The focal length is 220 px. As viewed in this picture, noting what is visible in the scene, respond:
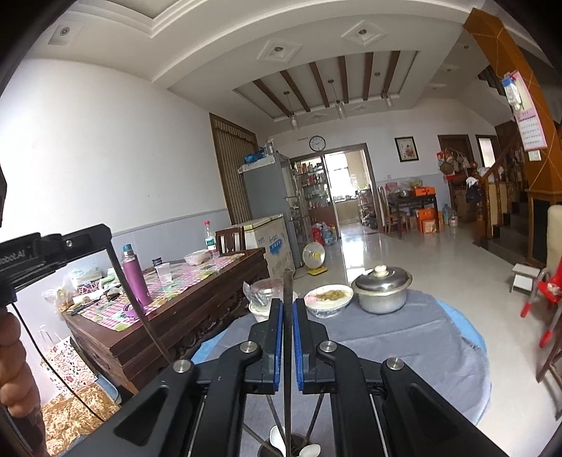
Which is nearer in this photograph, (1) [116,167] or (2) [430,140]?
(1) [116,167]

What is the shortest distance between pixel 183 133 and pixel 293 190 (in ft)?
7.214

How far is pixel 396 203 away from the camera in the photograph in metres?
3.808

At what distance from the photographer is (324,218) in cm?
488.1

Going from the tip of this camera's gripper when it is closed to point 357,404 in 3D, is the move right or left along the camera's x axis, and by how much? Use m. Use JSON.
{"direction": "right", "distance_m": 0.021}

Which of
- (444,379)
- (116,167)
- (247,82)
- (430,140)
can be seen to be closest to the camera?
(444,379)

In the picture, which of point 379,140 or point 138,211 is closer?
point 138,211

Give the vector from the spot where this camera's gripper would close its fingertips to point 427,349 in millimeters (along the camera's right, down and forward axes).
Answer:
(371, 229, 298)

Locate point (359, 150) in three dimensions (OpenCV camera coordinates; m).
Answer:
(1.716, -2.218, 4.367)

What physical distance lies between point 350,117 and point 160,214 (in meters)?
4.430

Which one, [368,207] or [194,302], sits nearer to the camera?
[194,302]

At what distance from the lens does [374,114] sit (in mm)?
3908

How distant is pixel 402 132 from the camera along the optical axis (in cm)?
384.9

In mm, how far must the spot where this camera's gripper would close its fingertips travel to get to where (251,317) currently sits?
778

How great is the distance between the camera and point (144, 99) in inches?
57.14

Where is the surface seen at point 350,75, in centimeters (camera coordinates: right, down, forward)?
(101.0, -265.2, 242.1)

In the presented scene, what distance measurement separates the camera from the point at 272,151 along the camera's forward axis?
3.109 m

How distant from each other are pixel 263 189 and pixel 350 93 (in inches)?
96.78

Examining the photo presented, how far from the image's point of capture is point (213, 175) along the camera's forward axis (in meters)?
2.606

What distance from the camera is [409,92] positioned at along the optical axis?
110.32 inches

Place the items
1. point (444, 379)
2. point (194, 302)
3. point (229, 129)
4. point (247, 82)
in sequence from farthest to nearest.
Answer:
point (229, 129)
point (247, 82)
point (194, 302)
point (444, 379)

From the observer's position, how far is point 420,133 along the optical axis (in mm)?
3698

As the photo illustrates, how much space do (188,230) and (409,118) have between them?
5.009 m

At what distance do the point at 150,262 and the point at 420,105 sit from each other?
5.790 m

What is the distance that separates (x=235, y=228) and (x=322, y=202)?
349.4 centimetres

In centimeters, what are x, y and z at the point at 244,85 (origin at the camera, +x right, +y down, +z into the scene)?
(-56.3, -225.4, 235.1)

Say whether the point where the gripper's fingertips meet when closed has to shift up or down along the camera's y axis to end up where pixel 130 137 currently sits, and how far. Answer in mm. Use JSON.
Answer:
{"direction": "up", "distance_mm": 1021}
